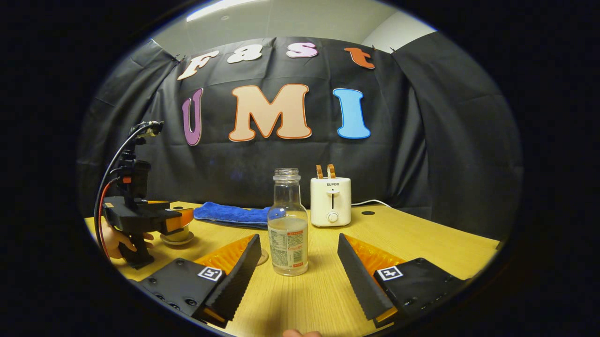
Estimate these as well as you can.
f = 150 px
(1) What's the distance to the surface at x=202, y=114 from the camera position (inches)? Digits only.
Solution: 24.5
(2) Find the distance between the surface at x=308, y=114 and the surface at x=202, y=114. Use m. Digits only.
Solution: 0.567
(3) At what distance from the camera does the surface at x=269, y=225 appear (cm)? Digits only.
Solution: 21.4
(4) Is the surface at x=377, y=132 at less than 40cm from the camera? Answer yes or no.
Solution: No
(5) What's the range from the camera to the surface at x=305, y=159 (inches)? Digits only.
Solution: 27.5
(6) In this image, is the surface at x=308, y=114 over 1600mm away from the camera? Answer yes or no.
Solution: No
